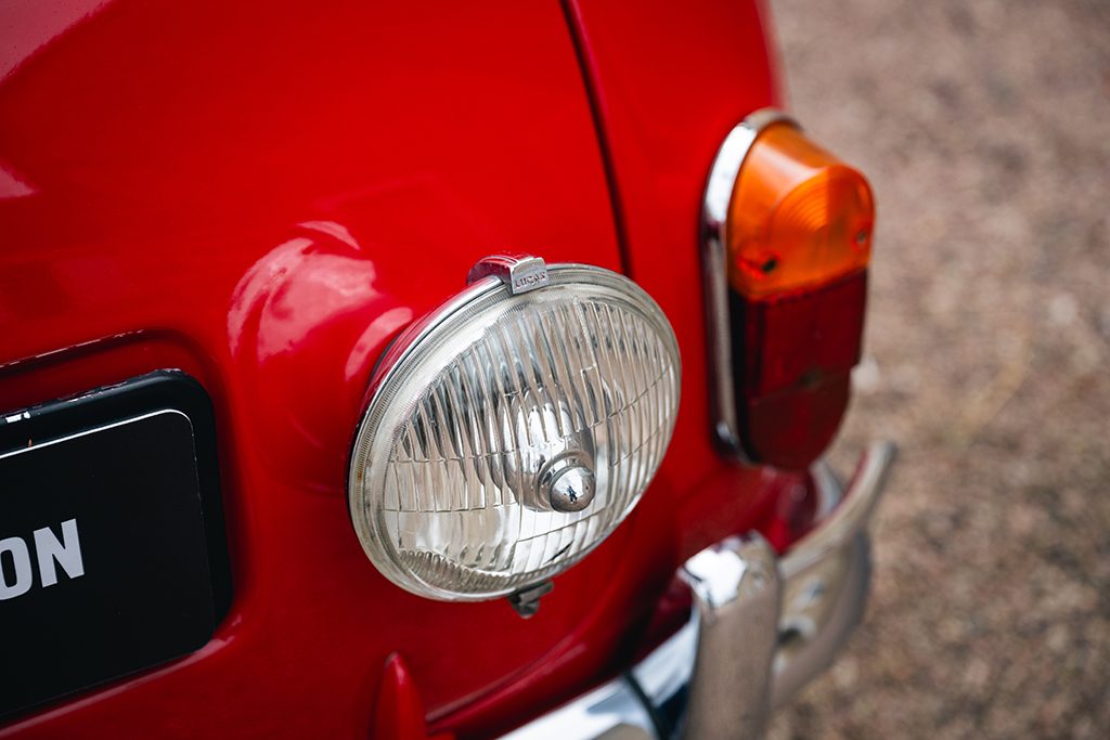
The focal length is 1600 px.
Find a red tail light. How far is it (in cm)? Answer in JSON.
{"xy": [784, 290], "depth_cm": 69.9}
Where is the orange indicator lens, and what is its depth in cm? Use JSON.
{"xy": [796, 216], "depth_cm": 67.7}
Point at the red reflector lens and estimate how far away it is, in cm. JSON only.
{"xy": [797, 370], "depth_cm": 72.8}
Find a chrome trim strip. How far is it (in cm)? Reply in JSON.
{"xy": [719, 271], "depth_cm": 69.7}
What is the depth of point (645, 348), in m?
0.621
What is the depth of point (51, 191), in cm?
56.4
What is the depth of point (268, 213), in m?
0.590
